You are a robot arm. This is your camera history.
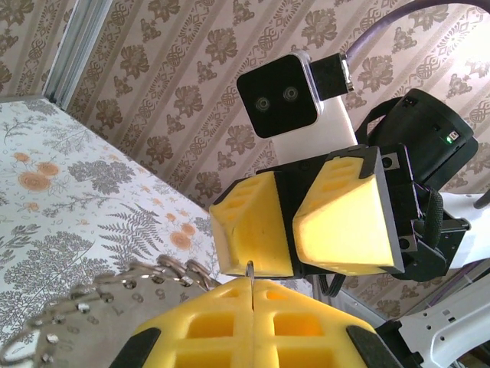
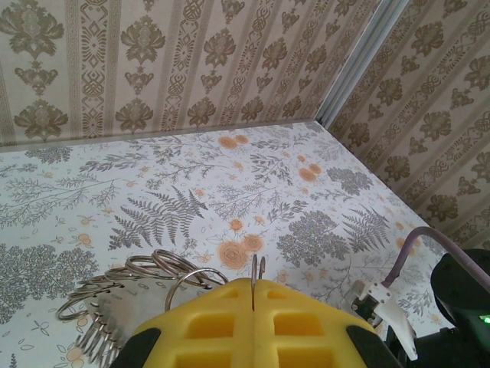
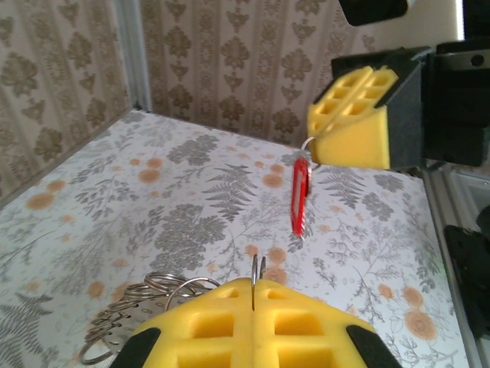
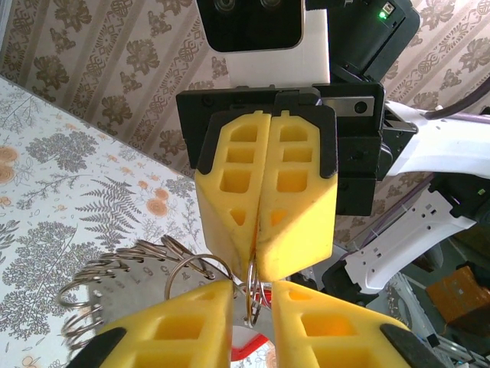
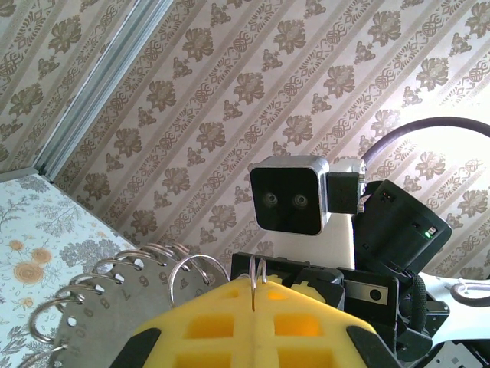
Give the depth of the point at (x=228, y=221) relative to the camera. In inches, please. 28.3 inches.
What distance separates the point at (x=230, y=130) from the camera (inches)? 26.4 inches.
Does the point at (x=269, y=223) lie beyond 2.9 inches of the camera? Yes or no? Yes.
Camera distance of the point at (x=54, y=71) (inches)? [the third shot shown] 21.7 inches.
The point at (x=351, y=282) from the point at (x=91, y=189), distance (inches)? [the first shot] 24.9 inches.
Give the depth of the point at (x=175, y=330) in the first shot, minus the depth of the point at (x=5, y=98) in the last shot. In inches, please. -16.1 inches.
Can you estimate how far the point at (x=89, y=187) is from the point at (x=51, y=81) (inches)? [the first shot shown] 12.8 inches.
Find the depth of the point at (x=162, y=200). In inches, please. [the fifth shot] 28.2 inches.
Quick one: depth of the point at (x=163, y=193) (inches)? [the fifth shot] 28.0 inches.
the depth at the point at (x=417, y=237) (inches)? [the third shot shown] 20.2 inches.
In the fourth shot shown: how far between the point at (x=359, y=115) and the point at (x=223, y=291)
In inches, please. 4.3 inches.
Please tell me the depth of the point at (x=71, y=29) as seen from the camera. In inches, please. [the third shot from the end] 22.1 inches.
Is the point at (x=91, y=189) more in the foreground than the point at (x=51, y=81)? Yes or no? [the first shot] Yes.
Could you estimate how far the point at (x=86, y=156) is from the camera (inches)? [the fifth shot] 27.5 inches.
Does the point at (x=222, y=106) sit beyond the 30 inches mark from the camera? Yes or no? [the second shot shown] No.
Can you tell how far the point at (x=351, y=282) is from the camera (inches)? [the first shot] 29.7 inches.
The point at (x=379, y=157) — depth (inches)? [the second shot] 31.7 inches.
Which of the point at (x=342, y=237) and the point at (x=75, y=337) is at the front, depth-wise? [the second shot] The point at (x=75, y=337).
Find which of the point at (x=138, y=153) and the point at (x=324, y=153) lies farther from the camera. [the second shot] The point at (x=324, y=153).
